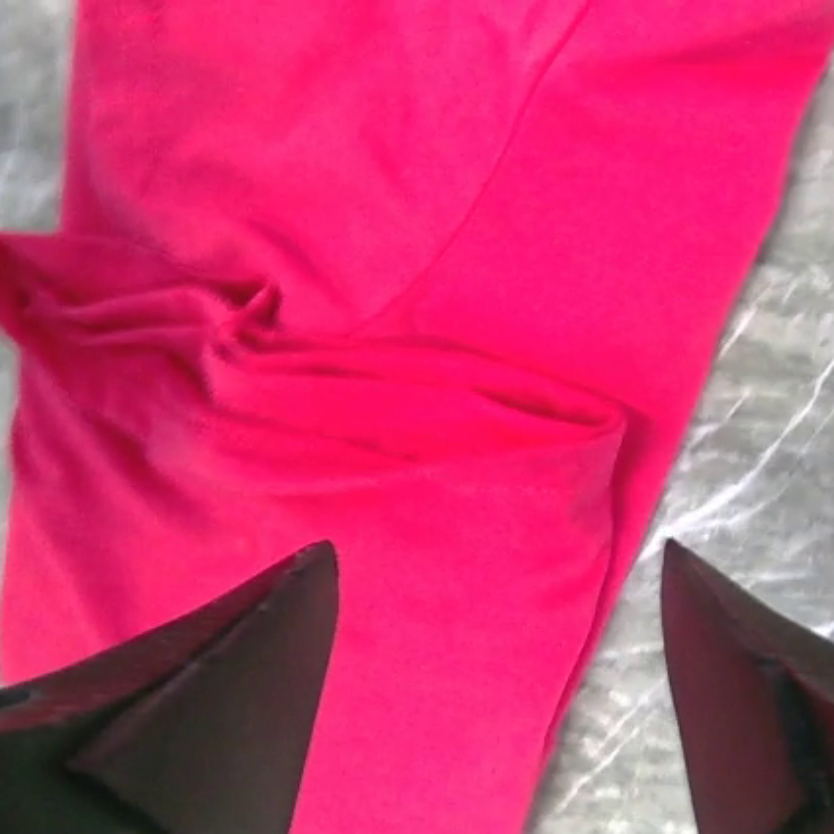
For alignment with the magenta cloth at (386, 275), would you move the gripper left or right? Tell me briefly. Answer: Left, no doubt.
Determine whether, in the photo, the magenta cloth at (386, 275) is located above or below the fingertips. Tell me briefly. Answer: In the photo, the magenta cloth at (386, 275) is above the fingertips.
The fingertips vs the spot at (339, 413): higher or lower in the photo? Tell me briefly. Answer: In the photo, the fingertips appear lower than the spot at (339, 413).
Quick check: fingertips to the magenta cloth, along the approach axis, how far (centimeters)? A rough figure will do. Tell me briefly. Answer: Around 9 centimetres to go.
